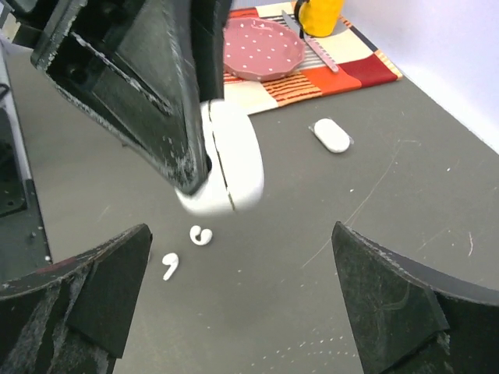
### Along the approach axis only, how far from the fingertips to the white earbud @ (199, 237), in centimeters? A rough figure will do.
12 centimetres

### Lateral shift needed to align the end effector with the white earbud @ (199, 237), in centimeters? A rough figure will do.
Left 6 centimetres

